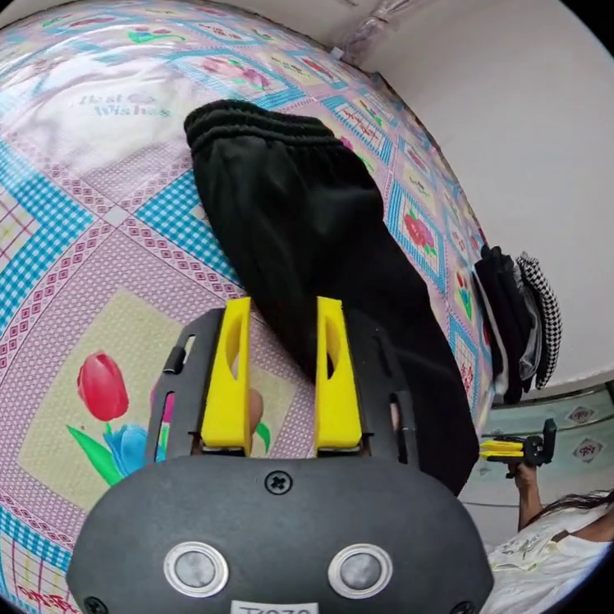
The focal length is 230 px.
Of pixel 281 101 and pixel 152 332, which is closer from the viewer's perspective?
pixel 152 332

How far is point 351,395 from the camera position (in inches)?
3.02

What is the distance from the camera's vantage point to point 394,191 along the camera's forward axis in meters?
0.490

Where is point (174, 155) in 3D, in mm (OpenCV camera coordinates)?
(-138, -164, 190)

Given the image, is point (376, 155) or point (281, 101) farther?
point (376, 155)

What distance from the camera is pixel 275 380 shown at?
7.65 inches

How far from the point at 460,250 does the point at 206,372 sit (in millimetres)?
869

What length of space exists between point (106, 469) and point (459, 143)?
1.705m

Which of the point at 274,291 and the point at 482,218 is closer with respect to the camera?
the point at 274,291

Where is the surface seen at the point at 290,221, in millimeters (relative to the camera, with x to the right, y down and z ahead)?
(-16, -84, 217)

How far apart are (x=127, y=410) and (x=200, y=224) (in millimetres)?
168

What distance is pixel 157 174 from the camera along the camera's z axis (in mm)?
175

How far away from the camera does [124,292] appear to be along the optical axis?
13.9cm

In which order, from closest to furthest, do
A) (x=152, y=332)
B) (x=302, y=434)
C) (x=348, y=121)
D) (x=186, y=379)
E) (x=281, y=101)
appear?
(x=186, y=379) → (x=152, y=332) → (x=302, y=434) → (x=281, y=101) → (x=348, y=121)

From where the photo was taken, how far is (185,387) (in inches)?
2.87

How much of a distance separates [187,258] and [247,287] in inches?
2.30

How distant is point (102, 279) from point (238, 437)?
16.2 cm

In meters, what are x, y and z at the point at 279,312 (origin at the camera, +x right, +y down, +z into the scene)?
(-0.023, 0.004, 0.192)

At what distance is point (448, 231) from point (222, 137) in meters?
0.745

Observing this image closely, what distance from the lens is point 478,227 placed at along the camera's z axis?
1.057 metres

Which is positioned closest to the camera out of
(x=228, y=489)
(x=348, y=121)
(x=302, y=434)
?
(x=228, y=489)

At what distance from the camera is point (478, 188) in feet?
3.226

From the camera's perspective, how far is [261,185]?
7.87 inches
